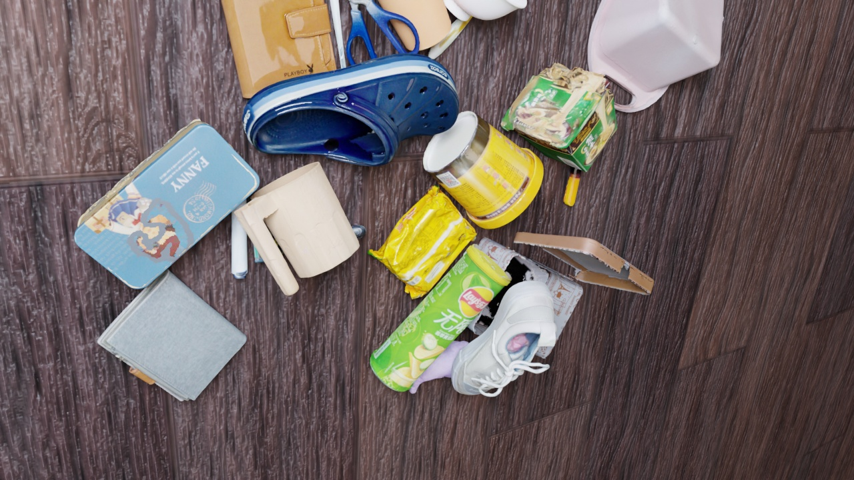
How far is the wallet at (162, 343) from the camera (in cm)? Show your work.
Edges: (128, 305), (213, 379)
Physical size parallel to the image plane ≈ 12.6 cm
Apparent size = √((213 - 128)² + (379 - 305)²) = 113 px
Focal length ≈ 610 px
Depth = focal length · physical size / apparent size = 610 · 12.6 / 113 = 68.0 cm
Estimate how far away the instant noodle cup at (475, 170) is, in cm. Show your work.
Edges: (435, 134), (514, 219)
Physical size parallel to the image plane ≈ 14.7 cm
Apparent size = √((514 - 435)² + (219 - 134)²) = 116 px
Depth = focal length · physical size / apparent size = 610 · 14.7 / 116 = 77.3 cm
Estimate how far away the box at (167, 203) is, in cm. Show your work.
Edges: (99, 264), (232, 147)
Physical size parallel to the image plane ≈ 17.7 cm
Apparent size = √((232 - 99)² + (264 - 147)²) = 177 px
Depth = focal length · physical size / apparent size = 610 · 17.7 / 177 = 61.0 cm
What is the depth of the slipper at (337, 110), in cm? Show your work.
Edges: (249, 141), (457, 92)
Physical size parallel to the image plane ≈ 23.2 cm
Apparent size = √((457 - 249)² + (141 - 92)²) = 214 px
Depth = focal length · physical size / apparent size = 610 · 23.2 / 214 = 66.1 cm
